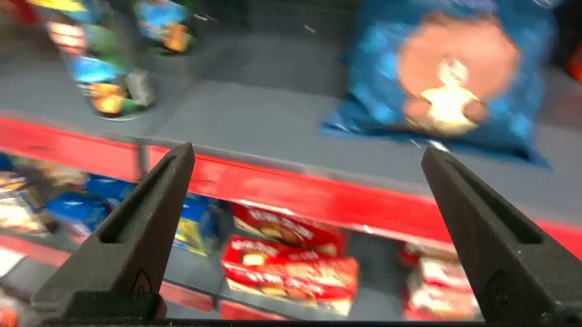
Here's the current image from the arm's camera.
Q: Is the shrimp chip bag at (446, 73) nearer than 10cm to the camera or not? Answer yes or no.
A: No.
Q: What depth would a depth sensor at the camera report for point (387, 66) (centimeters)? Just the number.
A: 25.4
Q: In this image, is point (506, 169) over 60cm away from the camera? Answer yes or no.
A: No.
Q: Point (314, 275) from the shrimp chip bag at (446, 73), distance (centimeters)? Just the number.
A: 37.2
Q: Find the distance between point (367, 150) and the camera. Measure in centimeters. Just the number.
A: 28.3
Q: How far do you reckon point (506, 169) is from point (254, 93) (centimeters)? Just the number.
A: 26.8
Q: Is point (431, 96) more in the foreground than point (254, 93)? Answer yes or no.
A: Yes.
